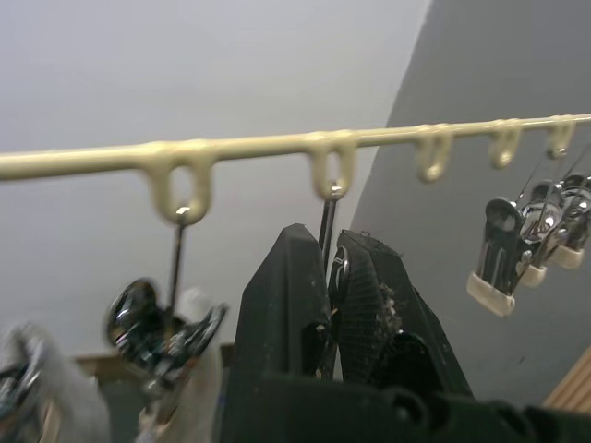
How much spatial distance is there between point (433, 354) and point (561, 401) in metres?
0.493

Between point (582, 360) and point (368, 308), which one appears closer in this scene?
point (368, 308)

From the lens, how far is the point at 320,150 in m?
0.110

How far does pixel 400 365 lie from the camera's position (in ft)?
0.215

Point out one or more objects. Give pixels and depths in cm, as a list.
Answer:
- bar [249, 144]: 10.6 cm

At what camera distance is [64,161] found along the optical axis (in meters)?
0.083

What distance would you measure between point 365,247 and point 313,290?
2.1 cm

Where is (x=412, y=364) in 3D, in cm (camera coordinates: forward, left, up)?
(6.4, -2.1, -2.5)

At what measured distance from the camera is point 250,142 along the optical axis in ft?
0.351

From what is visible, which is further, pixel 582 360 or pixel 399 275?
pixel 582 360

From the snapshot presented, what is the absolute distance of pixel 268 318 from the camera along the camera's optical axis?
2.54 inches

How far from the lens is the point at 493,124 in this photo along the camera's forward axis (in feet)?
0.414

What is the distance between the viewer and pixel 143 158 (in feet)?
0.297

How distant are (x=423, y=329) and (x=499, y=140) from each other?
0.093m

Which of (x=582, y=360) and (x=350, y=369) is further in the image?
(x=582, y=360)

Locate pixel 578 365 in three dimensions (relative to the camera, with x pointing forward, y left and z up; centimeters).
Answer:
(39.4, -31.4, -15.9)

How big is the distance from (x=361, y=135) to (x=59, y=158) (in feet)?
0.273

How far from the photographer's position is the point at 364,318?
0.073 metres
